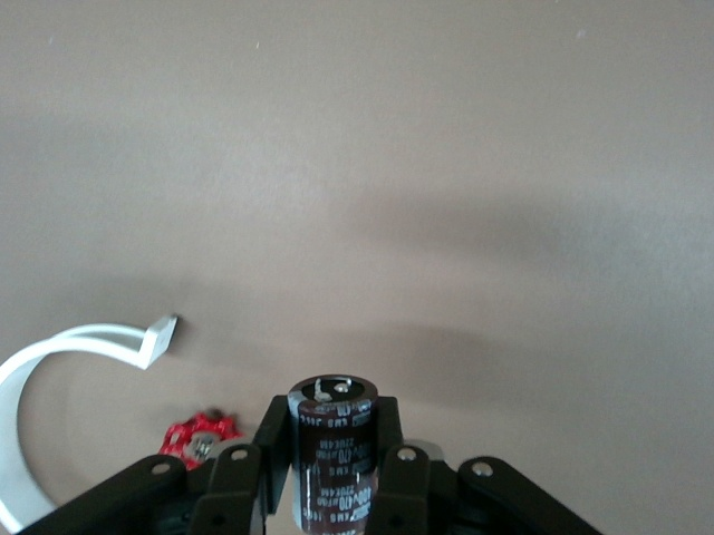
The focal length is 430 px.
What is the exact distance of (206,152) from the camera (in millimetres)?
253

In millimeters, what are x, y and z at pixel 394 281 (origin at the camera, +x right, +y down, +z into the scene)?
(20, 5, 258)

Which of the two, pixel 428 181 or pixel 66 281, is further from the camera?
pixel 66 281

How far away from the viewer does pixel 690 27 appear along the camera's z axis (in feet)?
0.736

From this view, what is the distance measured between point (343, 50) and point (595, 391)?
0.816ft

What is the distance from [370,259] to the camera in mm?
257

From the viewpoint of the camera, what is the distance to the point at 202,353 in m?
0.275

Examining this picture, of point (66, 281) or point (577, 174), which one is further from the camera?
point (66, 281)

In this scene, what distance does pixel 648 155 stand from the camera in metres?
0.236

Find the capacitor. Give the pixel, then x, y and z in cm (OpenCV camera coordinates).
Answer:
(331, 451), at (-0.9, 5.6, 13.5)

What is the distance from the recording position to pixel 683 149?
23.4cm

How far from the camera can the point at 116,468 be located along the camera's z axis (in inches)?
11.57

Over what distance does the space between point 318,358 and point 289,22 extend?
0.640 feet

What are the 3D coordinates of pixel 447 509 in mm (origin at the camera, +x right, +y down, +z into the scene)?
(22, 59, 106)

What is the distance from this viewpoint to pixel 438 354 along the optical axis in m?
0.264

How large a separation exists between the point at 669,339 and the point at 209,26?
321 mm

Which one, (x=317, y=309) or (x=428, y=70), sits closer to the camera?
(x=428, y=70)

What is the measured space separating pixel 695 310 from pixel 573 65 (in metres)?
0.156
